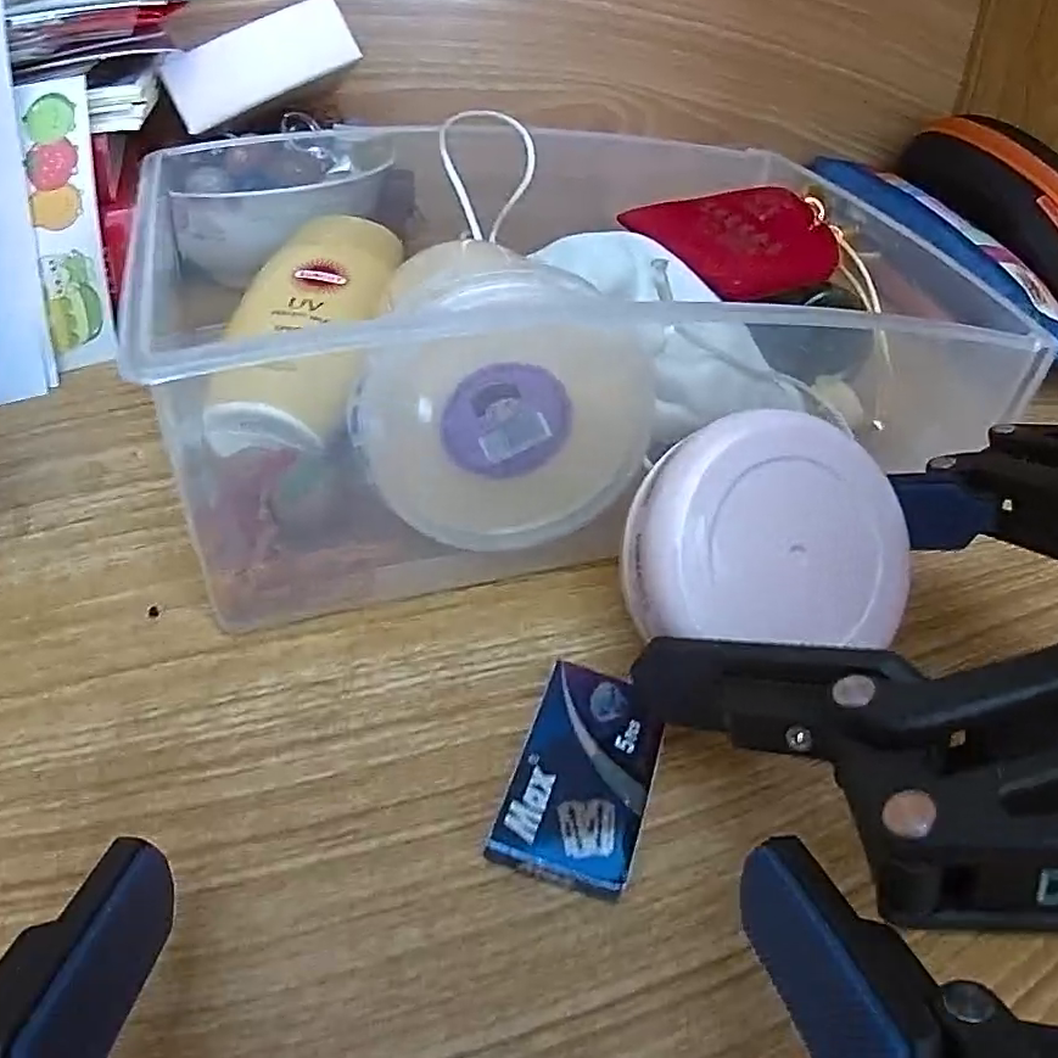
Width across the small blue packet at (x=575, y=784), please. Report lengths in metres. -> About 0.027 metres
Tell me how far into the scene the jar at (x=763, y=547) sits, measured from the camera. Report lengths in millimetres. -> About 136 millimetres
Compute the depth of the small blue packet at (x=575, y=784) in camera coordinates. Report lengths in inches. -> About 5.5 inches
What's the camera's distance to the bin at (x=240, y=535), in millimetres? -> About 142 millimetres
